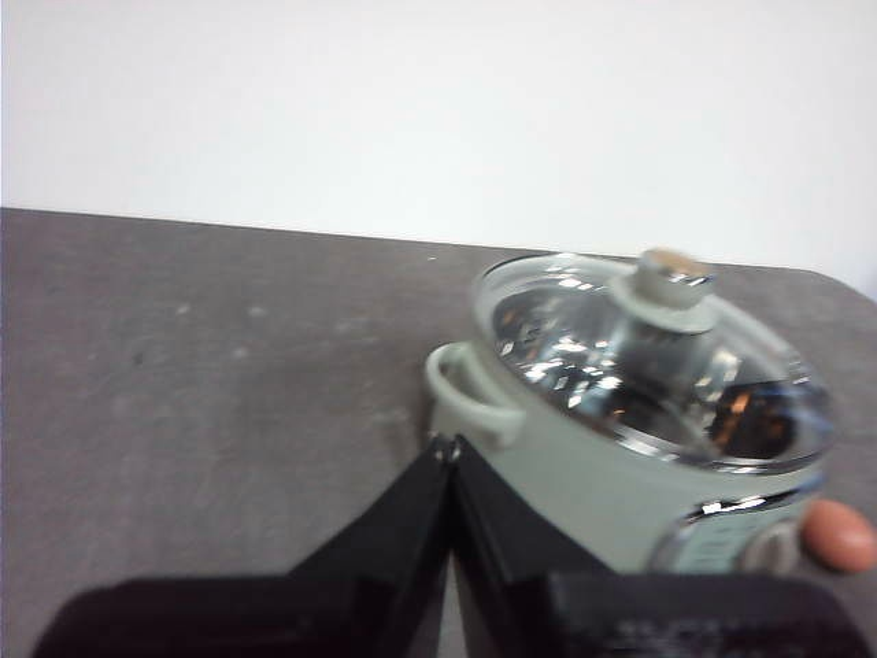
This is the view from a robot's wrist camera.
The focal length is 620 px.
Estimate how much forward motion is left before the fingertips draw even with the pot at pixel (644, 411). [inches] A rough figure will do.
13
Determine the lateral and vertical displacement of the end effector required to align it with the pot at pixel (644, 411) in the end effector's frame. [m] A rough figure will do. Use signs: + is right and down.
0.16, 0.17
